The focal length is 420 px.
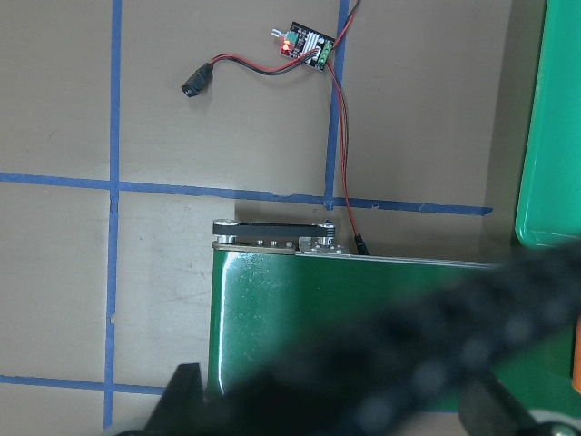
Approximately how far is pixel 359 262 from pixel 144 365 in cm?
28.5

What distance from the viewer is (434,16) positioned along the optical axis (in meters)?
0.45

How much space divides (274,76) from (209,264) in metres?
0.22

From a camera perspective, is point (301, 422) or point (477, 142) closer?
point (301, 422)

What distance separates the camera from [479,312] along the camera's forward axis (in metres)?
0.15

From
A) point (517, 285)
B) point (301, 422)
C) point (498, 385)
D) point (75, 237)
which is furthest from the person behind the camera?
point (75, 237)

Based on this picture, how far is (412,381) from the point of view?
13.0 cm

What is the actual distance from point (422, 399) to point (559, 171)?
1.433ft

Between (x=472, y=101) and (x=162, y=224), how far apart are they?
36.9 cm

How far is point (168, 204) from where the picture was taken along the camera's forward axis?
18.60 inches

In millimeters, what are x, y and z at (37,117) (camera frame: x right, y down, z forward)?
(-280, -112, 461)

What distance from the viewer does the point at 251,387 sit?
0.12 meters

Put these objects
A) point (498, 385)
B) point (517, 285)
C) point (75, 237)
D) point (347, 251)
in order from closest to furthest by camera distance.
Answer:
1. point (498, 385)
2. point (517, 285)
3. point (347, 251)
4. point (75, 237)

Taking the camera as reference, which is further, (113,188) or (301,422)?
(113,188)

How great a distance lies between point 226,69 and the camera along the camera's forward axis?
17.90 inches

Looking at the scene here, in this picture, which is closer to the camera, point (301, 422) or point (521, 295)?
point (301, 422)

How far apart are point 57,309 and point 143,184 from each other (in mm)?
179

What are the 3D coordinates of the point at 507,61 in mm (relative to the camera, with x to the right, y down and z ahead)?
(231, -171, 454)

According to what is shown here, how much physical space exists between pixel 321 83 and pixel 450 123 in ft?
0.49

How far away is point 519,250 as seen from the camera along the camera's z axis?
0.48 meters

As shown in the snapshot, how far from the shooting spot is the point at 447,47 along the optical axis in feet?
1.49

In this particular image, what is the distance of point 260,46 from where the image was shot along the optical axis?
45.2cm

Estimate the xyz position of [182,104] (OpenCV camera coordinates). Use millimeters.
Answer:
(-120, -125, 459)
